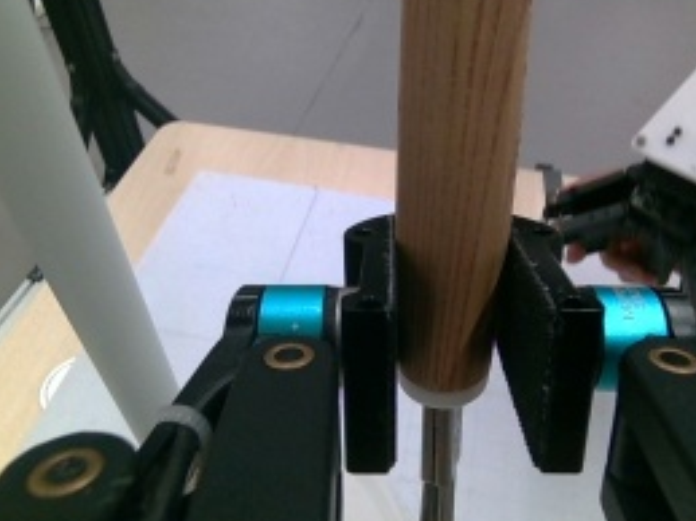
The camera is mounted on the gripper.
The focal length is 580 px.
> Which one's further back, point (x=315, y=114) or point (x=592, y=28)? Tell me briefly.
Point (x=592, y=28) is farther.
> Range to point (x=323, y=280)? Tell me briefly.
Close to 51.3 centimetres.
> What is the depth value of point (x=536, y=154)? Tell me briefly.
Maybe 154.7 centimetres.
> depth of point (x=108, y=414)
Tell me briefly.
That's 43.2 centimetres.
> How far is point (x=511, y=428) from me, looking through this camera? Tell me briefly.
I'd estimate 42.3 centimetres.
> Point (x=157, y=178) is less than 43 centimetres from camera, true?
no
